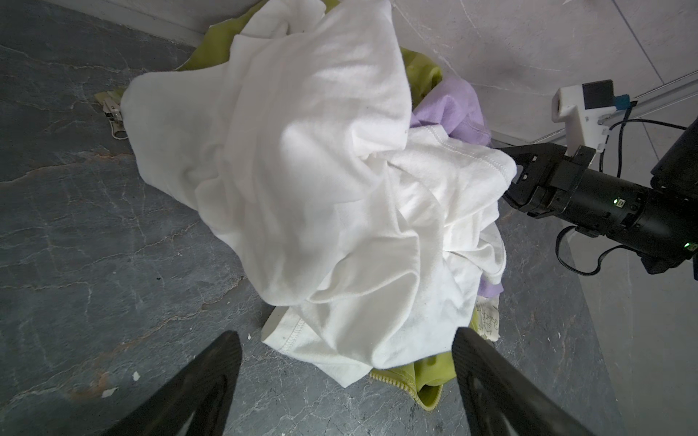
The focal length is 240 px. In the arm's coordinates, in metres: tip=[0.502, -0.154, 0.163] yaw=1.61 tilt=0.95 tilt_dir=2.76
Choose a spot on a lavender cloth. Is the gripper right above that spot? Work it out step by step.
Lavender cloth: at (449, 106)
Spot straight below the gripper: (265, 330)
Gap right in the picture ≈ 0.119 m
Gap up in the picture ≈ 0.178 m
Picture right, in the arm's axes = (cos(yaw), sin(yaw)) = (cos(1.61), sin(1.61)) = (-0.039, 0.999)
Picture up, in the arm's axes = (-sin(yaw), cos(yaw)) = (-0.999, -0.039)
Move = gap right × picture right + gap up × picture up = 0.119 × (-0.039, 0.999) + 0.178 × (-0.999, -0.039) = (-0.182, 0.112) m
New position = tip + move = (0.502, -0.154) + (-0.182, 0.112) = (0.320, -0.042) m
Distance to move = √((-0.182)² + 0.112²) = 0.214 m
Lined up (within 0.02 m)? 0.214 ≥ 0.02, so no
